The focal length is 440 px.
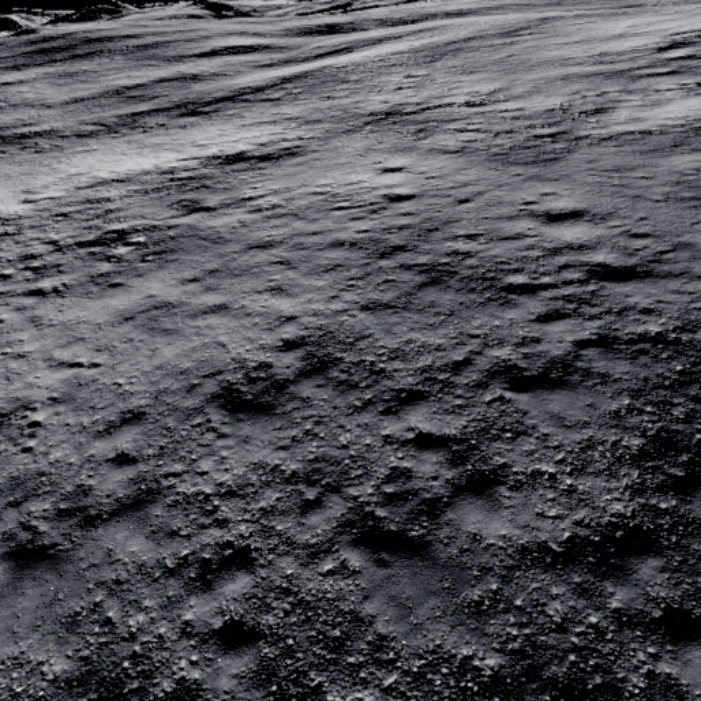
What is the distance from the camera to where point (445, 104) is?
945 inches

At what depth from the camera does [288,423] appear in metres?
8.62

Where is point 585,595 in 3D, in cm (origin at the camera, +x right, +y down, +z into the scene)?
(314, 325, 577)

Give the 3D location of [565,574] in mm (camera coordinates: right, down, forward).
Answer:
(2959, 3080, 5966)

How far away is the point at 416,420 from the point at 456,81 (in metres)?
27.6

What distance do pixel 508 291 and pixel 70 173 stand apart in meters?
27.3

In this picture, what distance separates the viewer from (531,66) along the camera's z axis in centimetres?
2748

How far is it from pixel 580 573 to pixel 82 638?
705 cm

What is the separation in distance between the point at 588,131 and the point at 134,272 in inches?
696

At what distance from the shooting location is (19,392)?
10.5 m

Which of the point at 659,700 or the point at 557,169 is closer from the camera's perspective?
the point at 659,700

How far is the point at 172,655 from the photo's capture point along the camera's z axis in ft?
19.8

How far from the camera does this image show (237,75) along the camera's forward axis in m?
47.8

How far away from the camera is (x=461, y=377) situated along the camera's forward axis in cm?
876

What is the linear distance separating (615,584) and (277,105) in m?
34.9

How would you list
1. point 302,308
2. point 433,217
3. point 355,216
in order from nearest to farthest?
1. point 302,308
2. point 433,217
3. point 355,216

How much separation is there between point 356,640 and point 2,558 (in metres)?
6.06

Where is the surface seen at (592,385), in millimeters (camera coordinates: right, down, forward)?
(4554, 648, 8088)

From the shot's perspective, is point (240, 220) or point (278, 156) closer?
point (240, 220)

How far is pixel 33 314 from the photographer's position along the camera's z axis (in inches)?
526

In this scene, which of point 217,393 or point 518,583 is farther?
point 217,393

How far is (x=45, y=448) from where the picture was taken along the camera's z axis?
9059 millimetres

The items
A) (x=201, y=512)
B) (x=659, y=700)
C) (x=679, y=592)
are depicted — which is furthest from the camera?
(x=201, y=512)
